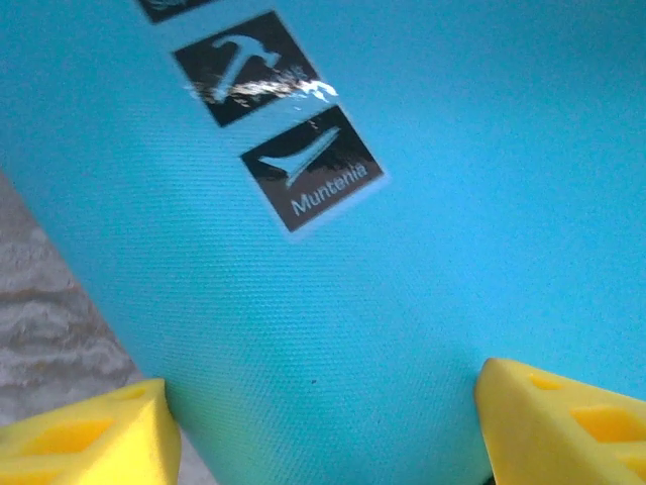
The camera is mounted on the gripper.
With the shell at pixel (424, 263) as zero, what's the depth of the point at (90, 349)? Answer in inches. No need to be exact. Return JSON.
Answer: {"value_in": 6}
With the point at (344, 417) as zero, what's the depth of the point at (487, 197)? Answer in inches. No need to be exact. Return JSON.
Answer: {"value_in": 1}
Give the depth of the point at (542, 357) relative to the camera. Answer in inches. No need to be exact. Return JSON.
Answer: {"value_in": 4}
Estimate the camera's range to the point at (177, 76). Answer in inches. No need to be exact. Return JSON.
Answer: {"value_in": 4}
Please report the distance between the lens and the point at (197, 114). Answer in inches. No need to be exact. Return JSON.
Answer: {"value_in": 4}
Depth to the point at (251, 75), please. Answer in inches. No need to be exact. Return JSON.
Answer: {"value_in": 4}
